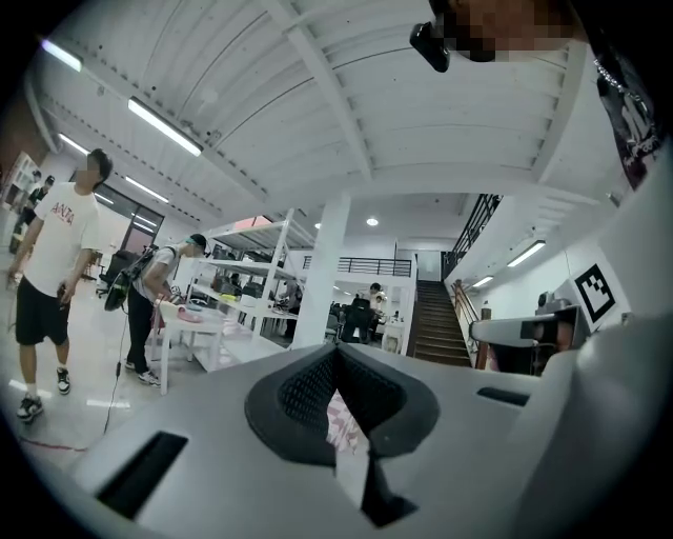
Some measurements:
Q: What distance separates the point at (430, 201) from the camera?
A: roughly 534.9cm
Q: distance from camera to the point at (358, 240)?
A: roughly 756.9cm
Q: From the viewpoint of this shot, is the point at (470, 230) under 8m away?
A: yes
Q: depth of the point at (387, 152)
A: roughly 147.3cm
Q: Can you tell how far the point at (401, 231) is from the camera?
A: roughly 653.0cm
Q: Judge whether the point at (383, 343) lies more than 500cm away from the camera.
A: no
